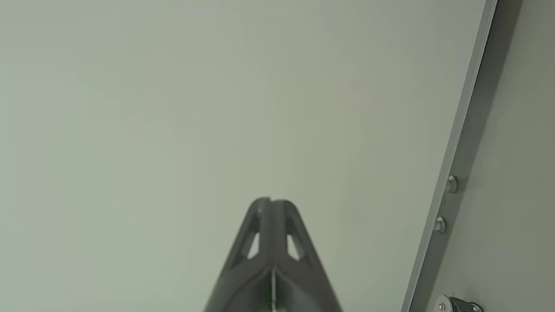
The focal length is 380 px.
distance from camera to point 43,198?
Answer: Maybe 25.9 inches.
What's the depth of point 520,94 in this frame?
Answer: I'd estimate 25.8 inches.
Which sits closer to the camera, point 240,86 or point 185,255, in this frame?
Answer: Point 240,86 is closer to the camera.
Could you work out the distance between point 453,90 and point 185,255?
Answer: Straight line: 23.3 inches.
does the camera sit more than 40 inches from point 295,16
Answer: Nope
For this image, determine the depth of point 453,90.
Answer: I'd estimate 26.7 inches.
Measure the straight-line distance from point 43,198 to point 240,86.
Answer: About 16.1 inches, straight-line.
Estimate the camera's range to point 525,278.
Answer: Point 525,278 sits about 24.9 inches away.
